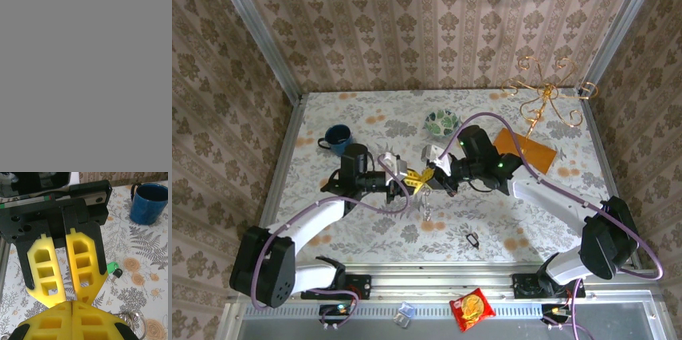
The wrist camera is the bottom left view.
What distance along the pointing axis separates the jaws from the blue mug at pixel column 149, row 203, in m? Estimated 0.299 meters.
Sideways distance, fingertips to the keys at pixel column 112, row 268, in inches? Something like 4.1 inches to the right.
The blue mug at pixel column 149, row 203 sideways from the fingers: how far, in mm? 205 millimeters to the right, roughly.
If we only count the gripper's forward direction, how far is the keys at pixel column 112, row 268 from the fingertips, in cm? That'd be 21.8 centimeters.
